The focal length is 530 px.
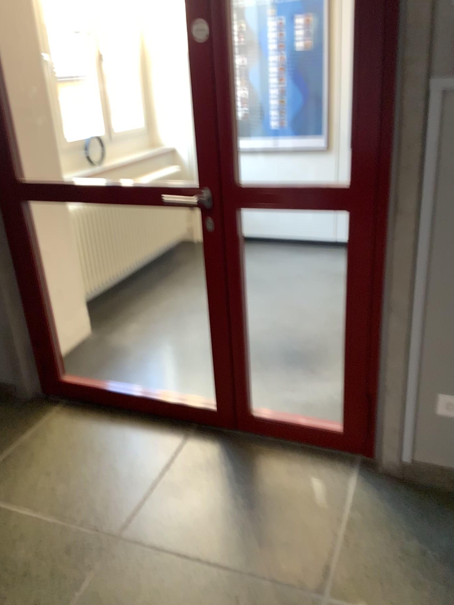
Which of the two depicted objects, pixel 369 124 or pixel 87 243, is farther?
pixel 87 243

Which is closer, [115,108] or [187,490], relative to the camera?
[187,490]

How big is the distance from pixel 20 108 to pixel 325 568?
2.42m

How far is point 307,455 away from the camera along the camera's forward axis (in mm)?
2211

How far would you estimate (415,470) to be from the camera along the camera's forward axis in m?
2.04

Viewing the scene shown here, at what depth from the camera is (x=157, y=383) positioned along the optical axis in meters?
2.76

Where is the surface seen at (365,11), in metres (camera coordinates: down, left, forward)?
(-0.85, -0.40, 1.56)

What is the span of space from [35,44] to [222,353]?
1.89 metres

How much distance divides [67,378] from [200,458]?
34.6 inches

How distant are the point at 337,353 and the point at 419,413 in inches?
39.4

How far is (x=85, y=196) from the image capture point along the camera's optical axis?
204 cm

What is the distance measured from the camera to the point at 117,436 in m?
2.40

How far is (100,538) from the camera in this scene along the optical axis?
6.12 ft

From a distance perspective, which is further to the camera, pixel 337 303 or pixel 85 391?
pixel 337 303

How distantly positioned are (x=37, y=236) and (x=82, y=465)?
4.20ft

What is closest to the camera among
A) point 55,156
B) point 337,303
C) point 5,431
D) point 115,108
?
point 5,431

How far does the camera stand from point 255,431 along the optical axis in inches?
91.7

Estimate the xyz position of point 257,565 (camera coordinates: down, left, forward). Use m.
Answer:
(0.85, -0.10, 1.72)

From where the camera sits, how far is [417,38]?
149cm

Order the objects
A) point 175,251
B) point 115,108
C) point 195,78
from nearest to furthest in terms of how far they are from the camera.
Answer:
1. point 195,78
2. point 115,108
3. point 175,251

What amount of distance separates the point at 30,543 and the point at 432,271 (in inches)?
65.5

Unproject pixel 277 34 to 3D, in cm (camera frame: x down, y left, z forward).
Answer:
(-210, -40, 416)

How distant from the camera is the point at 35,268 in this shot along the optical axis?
8.06 ft
